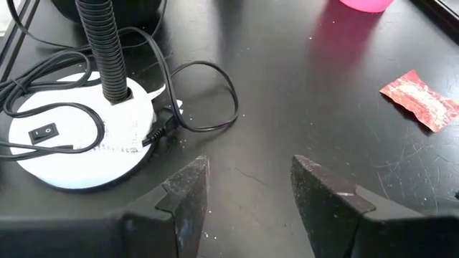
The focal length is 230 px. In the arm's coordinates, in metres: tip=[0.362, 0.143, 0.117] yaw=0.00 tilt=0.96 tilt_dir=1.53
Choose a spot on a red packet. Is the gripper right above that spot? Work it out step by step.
Red packet: at (434, 108)
Where the gripper would land: (233, 223)
Error right in the image ≈ 0.275 m
Error up in the image ≈ 0.150 m
Image right, in the arm's axes = (cos(yaw), sin(yaw)) = (cos(0.00), sin(0.00)) = (1.000, 0.000)
Image up, in the arm's axes = (-sin(yaw), cos(yaw)) = (0.000, 1.000)
Move = error right * image right + error up * image up = 0.275 * (1.000, 0.000) + 0.150 * (0.000, 1.000) = (0.275, 0.150) m
New position = tip + move = (0.362, 0.143) + (0.275, 0.150) = (0.637, 0.293) m
Length of the move = sqrt(0.275^2 + 0.150^2) = 0.313 m
Lined up (within 0.02 m)? 0.313 >= 0.02, so no
